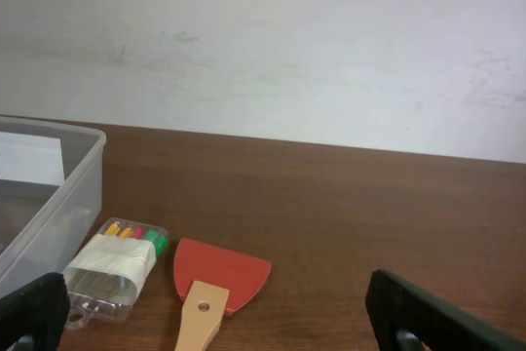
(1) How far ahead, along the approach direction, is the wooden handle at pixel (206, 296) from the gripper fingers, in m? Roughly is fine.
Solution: About 0.13 m.
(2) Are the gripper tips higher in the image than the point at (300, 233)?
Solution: No.
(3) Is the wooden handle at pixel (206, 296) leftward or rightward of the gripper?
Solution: Left.
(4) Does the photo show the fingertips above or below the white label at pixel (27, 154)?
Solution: Below.
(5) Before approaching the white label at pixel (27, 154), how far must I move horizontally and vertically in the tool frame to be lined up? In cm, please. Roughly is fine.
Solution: Left by 22 cm, down by 7 cm.
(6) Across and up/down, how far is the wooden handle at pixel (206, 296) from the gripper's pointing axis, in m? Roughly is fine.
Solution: Left by 0.01 m, down by 0.15 m.
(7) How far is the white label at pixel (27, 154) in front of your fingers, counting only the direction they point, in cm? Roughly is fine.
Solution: About 27 cm.
